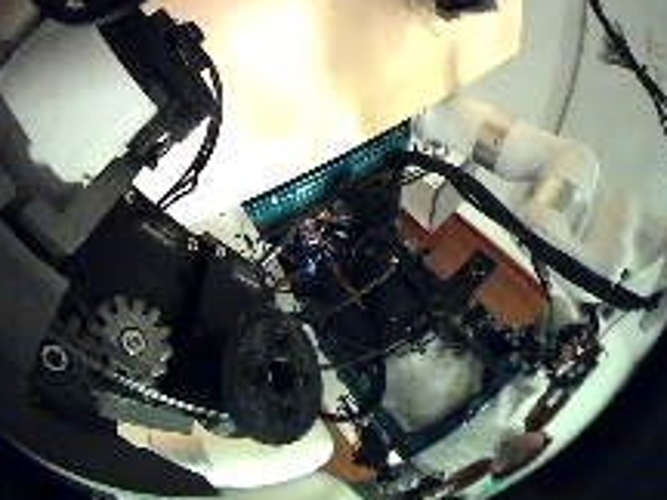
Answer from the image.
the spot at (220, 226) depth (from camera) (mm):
292
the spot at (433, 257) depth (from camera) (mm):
1606
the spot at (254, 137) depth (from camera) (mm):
198
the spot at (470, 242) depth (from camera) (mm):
1526
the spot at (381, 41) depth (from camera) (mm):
180
